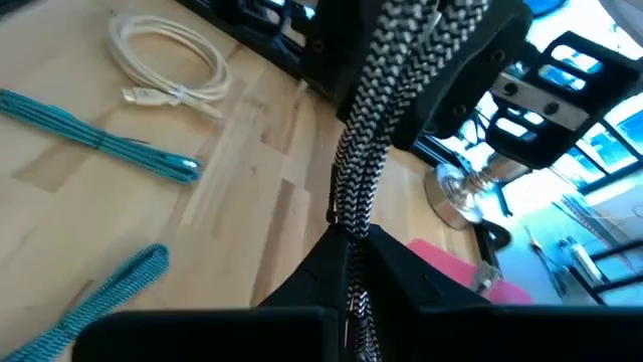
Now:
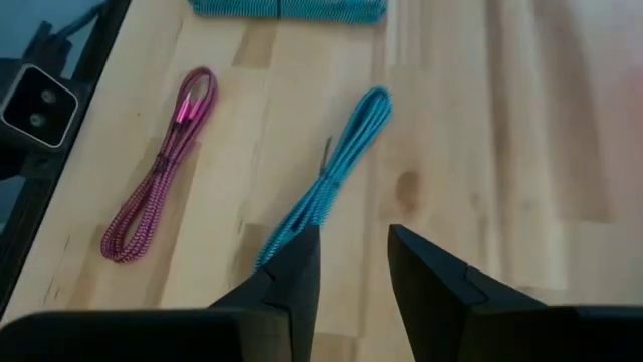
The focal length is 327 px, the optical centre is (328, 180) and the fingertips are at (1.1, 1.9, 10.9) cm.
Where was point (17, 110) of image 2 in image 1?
out of view
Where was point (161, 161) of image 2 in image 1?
out of view
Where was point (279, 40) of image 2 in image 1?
[85, 168]
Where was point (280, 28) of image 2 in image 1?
[92, 157]
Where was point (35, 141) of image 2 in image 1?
out of view
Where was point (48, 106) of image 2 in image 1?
out of view
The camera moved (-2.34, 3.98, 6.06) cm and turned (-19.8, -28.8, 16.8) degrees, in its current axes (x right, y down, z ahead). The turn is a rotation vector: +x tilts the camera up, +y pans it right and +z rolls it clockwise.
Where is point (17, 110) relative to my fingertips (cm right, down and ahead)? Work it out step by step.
Same point in image 1: out of view, so can't triangulate
Estimated depth ≈ 19.9 cm
Right of the camera ≈ -19.2 cm
Down from the camera ≈ -4.3 cm
Offset = (right, down, depth) − fingertips = (-19.2, -4.3, 19.9) − (1.1, 1.9, 10.9) = (-20.3, -6.2, 9.0) cm
Would closing now pinch that exact spot? no
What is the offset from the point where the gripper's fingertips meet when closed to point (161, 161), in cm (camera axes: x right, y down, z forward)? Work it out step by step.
Same point in image 1: out of view, so can't triangulate
Estimated depth ≈ 22.9 cm
Right of the camera = (x − centre x) × depth / focal length = (161 − 328) × 22.9 / 327 = -11.7 cm
Down from the camera = (y − centre y) × depth / focal length = (161 − 180) × 22.9 / 327 = -1.3 cm
Offset = (right, down, depth) − fingertips = (-11.7, -1.3, 22.9) − (1.1, 1.9, 10.9) = (-12.8, -3.2, 12.0) cm
Would closing now pinch that exact spot? no
